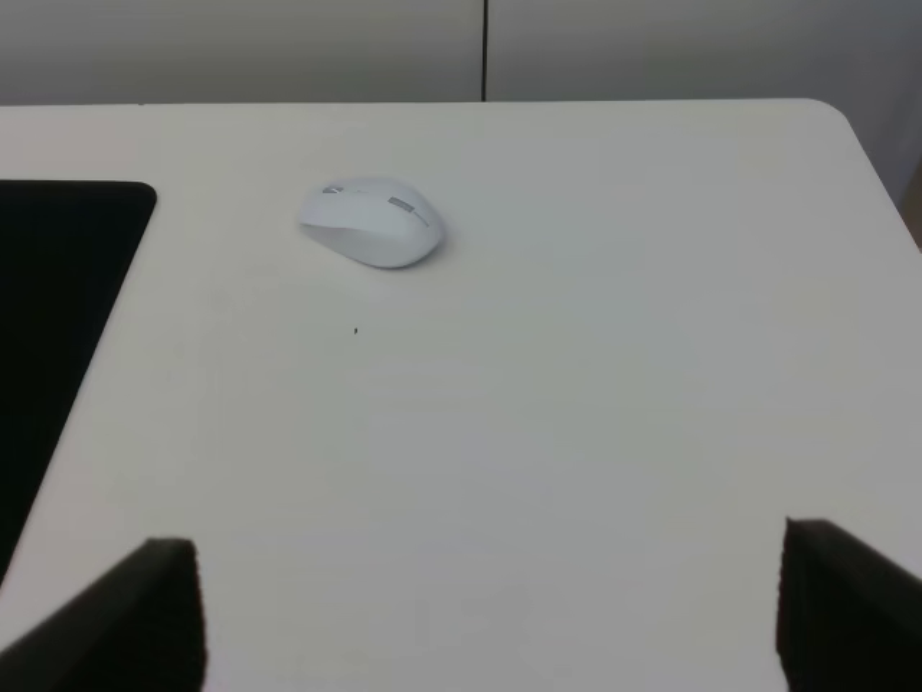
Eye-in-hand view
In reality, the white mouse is 0.059 m wide.
